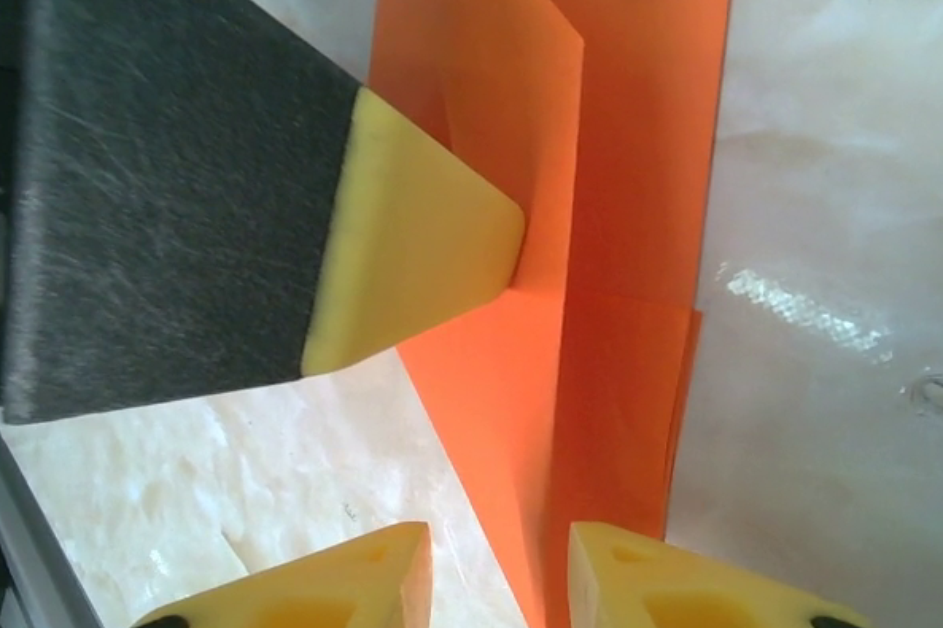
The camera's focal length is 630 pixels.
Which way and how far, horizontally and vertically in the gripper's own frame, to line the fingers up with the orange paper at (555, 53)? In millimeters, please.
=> 12 mm to the right and 65 mm up
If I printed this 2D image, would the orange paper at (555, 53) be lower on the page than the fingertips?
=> No
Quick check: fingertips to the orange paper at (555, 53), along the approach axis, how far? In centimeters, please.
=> Approximately 7.3 cm
